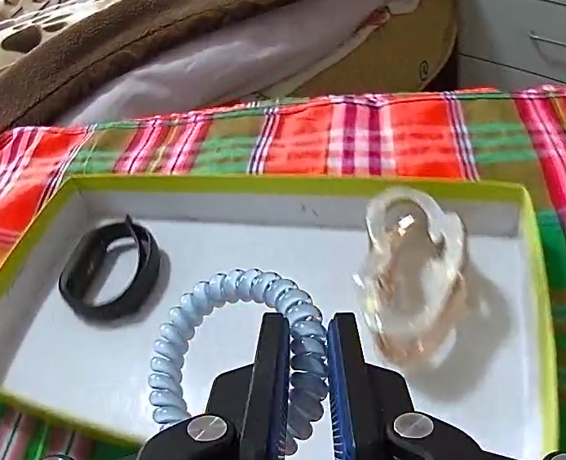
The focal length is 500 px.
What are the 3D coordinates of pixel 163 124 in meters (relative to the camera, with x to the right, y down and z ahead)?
(-0.097, -0.084, 0.391)

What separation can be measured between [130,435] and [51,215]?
0.567 feet

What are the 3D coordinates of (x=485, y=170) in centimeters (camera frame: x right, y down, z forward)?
(12.4, -3.6, 29.0)

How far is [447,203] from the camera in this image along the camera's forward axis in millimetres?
250

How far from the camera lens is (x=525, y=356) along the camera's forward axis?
0.20m

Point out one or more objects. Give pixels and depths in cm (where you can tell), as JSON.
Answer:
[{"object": "yellow-green tray", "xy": [538, 309], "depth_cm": 19.0}, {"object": "black band", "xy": [112, 274]}, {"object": "pale blue coil hair tie", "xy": [214, 298]}]

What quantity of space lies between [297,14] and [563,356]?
1.795ft

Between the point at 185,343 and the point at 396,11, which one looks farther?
the point at 396,11

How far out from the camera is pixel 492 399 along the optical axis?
0.630 ft

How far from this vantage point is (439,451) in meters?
0.07

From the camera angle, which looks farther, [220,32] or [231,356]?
[220,32]

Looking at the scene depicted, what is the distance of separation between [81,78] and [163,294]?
37.2 centimetres

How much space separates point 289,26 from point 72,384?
0.52 meters

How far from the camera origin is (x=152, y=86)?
0.55 metres

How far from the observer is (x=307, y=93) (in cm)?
69.2

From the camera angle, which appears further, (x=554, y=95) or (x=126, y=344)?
(x=554, y=95)

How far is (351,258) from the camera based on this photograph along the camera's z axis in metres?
0.26

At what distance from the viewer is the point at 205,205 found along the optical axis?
29.3cm
